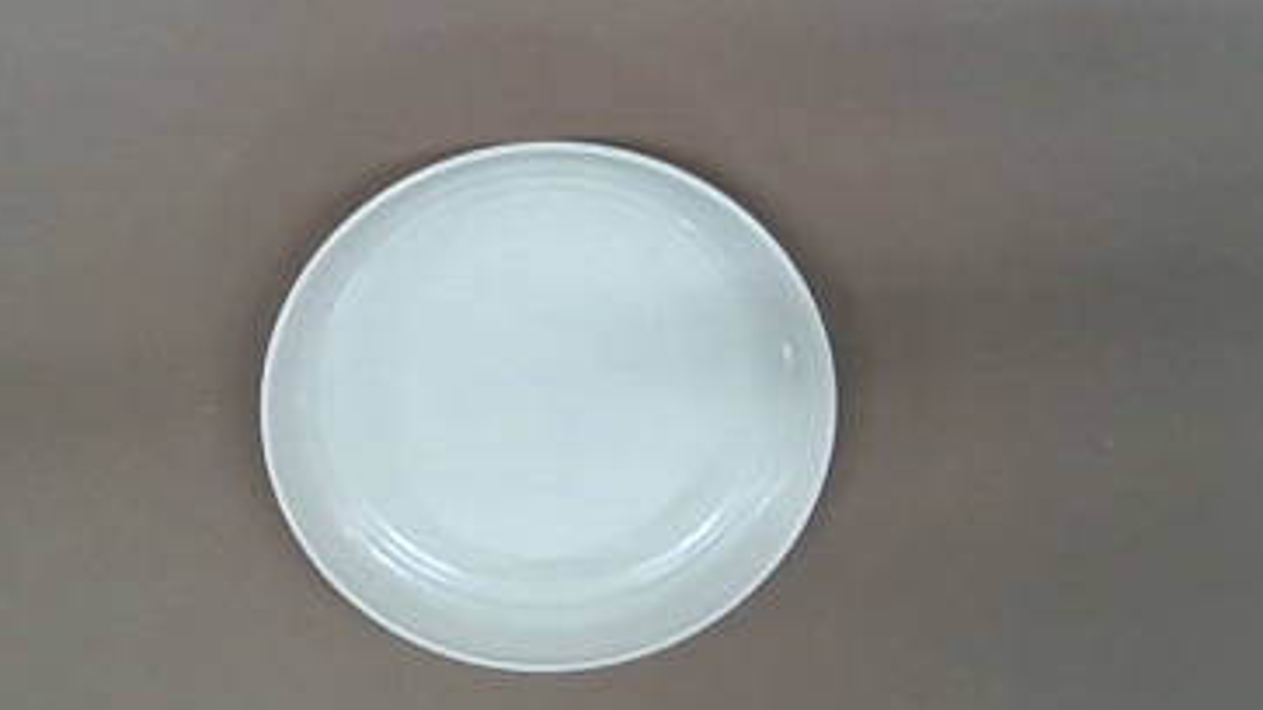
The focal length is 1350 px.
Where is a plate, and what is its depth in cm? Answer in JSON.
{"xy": [551, 363], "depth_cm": 47.8}
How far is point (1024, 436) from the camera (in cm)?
49.7
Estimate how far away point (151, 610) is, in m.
0.51
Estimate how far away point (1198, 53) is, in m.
0.46
